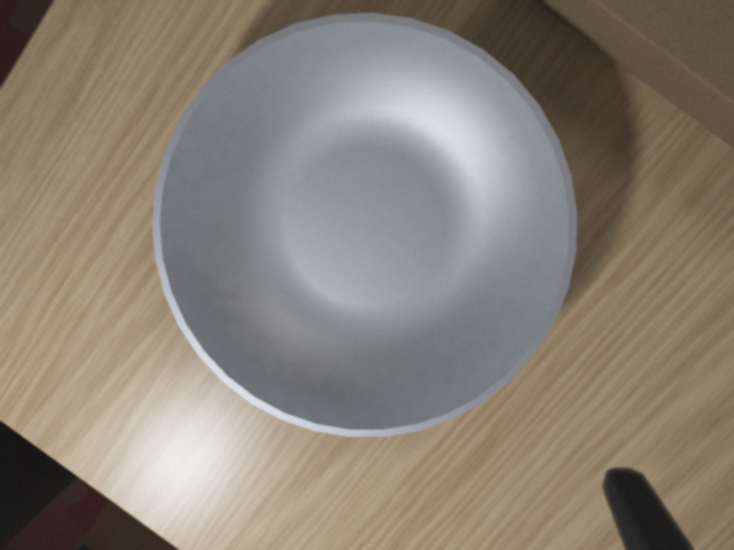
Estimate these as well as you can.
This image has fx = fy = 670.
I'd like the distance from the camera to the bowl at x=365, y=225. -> Approximately 28.7 cm
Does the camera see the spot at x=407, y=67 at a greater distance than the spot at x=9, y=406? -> No
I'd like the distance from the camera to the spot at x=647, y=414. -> Approximately 29.6 cm
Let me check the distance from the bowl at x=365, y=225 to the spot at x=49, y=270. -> Approximately 14.6 cm
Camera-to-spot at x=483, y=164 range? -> Approximately 27.3 cm
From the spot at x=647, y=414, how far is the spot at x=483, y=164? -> Approximately 13.3 cm
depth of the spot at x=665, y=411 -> Approximately 29.5 cm
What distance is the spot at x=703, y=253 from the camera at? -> Approximately 28.2 cm
